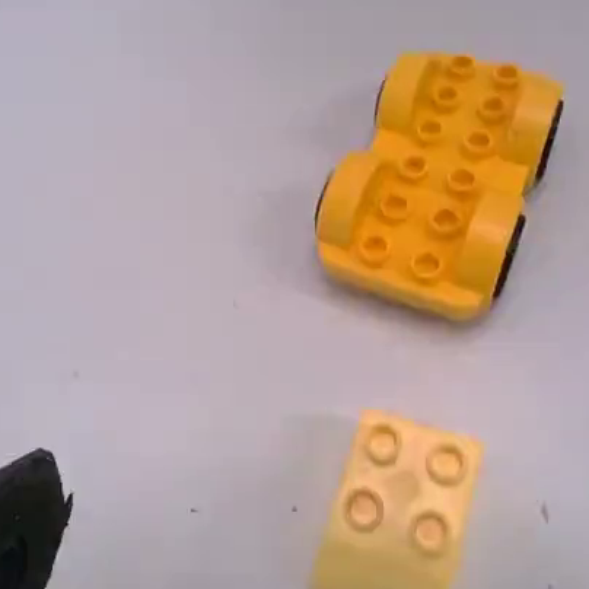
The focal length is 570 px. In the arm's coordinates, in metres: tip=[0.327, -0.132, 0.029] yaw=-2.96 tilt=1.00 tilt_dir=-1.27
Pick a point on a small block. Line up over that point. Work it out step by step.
Small block: pixel (403, 518)
Where the gripper would land: (373, 512)
Offset right in the picture: about 0.007 m
Offset up in the picture: about -0.001 m
Picture right, in the arm's axes = (cos(yaw), sin(yaw)) = (cos(-2.96), sin(-2.96)) = (-0.984, -0.181)
Picture up, in the arm's axes = (-sin(yaw), cos(yaw)) = (0.181, -0.984)
Move = offset right * picture right + offset up * picture up = 0.007 * (-0.984, -0.181) + (-0.001) * (0.181, -0.984) = (-0.007, 0.000) m
Target = tip + move = (0.327, -0.132) + (-0.007, 0.000) = (0.320, -0.132) m
Length of the move = sqrt((-0.007)^2 + 0.000^2) = 0.007 m
Lined up to begin with (within 0.02 m)? 0.007 < 0.02, so yes
